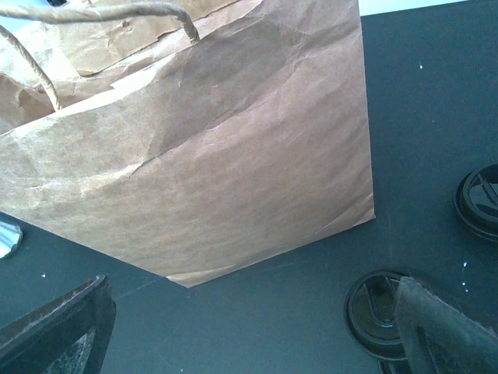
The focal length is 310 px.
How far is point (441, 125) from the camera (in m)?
0.402
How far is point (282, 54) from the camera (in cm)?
15.9
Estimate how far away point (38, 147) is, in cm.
15.2
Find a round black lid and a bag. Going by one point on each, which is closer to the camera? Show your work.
Round black lid: pixel (476, 196), depth ≈ 30.8 cm
Bag: pixel (220, 159), depth ≈ 19.3 cm
Comparison: 19.3 < 30.8
Closer to the camera: bag
